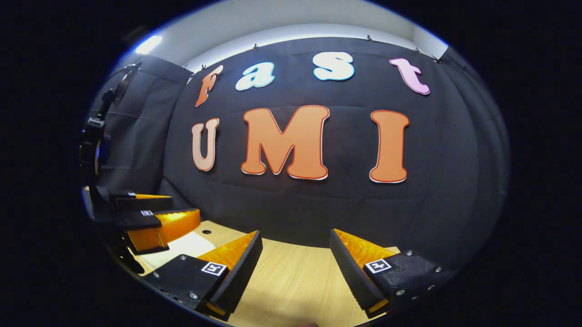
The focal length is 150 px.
(1) between the point at <252, 194> and the point at <316, 183> which is further from camera
Solution: point at <252, 194>
(2) What's the camera's distance to the point at <249, 98>? Give it in cm. A rough figure will do. Number only.
Solution: 56
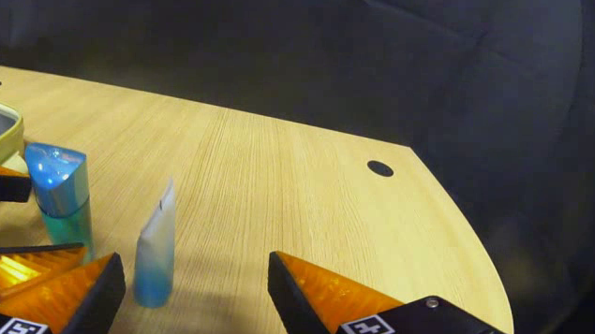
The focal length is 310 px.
(3) between the blue bottle at <62, 196> and the point at <2, 163> which is further from camera
Solution: point at <2, 163>
(4) What's the camera's distance to the point at <305, 278>? Give it in cm. A rough figure will do. Number only.
Solution: 13
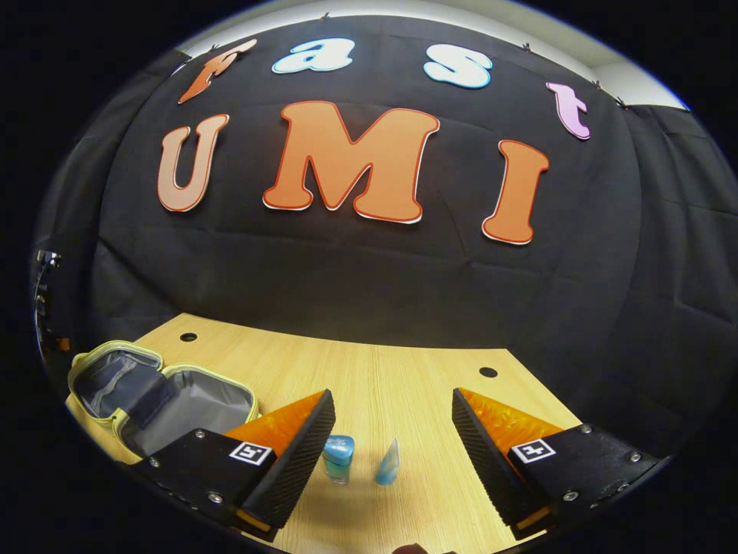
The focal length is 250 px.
(5) between the point at <349, 338> and the blue bottle at <339, 458> which is further from camera
Solution: point at <349, 338>
(6) What's the camera's distance to the table at <394, 362>? Give it in cm. A rough figure will do. Number only.
Solution: 55
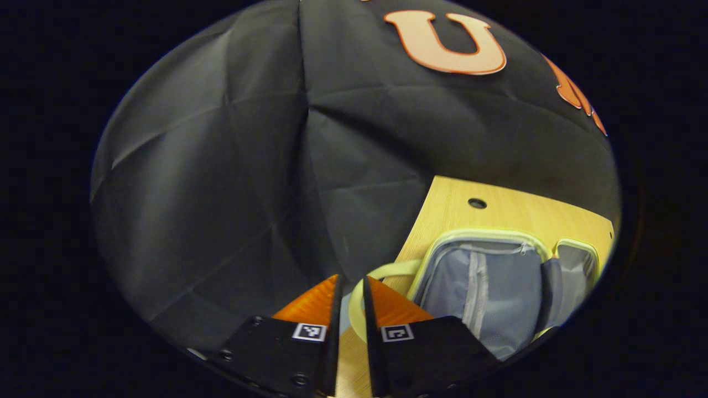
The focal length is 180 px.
(7) between the point at <438, 320> and the point at <304, 310> which is further from camera
Solution: point at <304, 310>
(8) What's the camera's distance to the point at <317, 318>? Give it in cm. A rough figure will do. Number only.
Solution: 8
